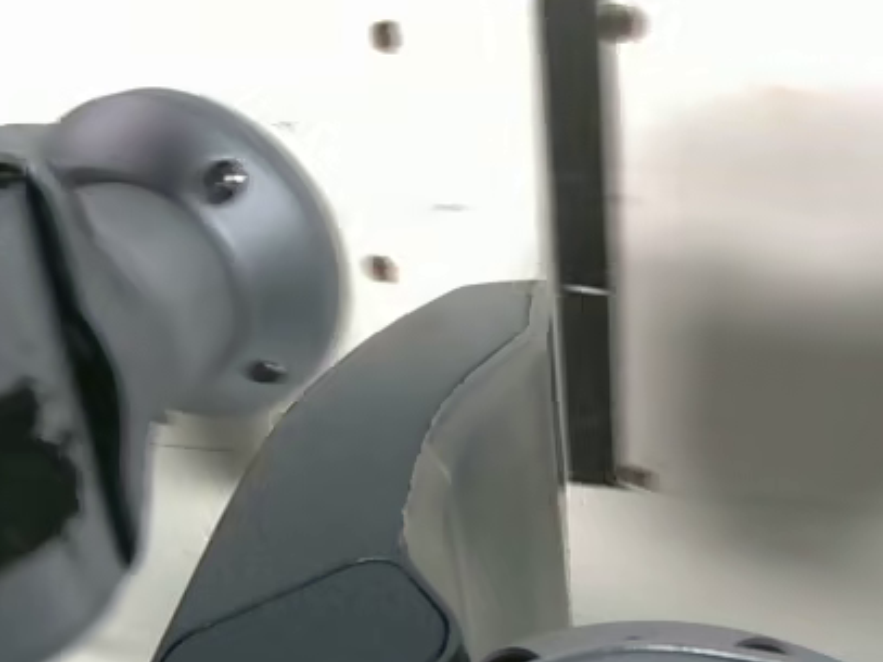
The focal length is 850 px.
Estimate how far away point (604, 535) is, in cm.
28.5
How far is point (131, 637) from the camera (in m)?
0.371
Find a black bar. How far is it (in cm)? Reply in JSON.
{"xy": [578, 79], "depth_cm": 21.8}
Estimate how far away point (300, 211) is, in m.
0.242
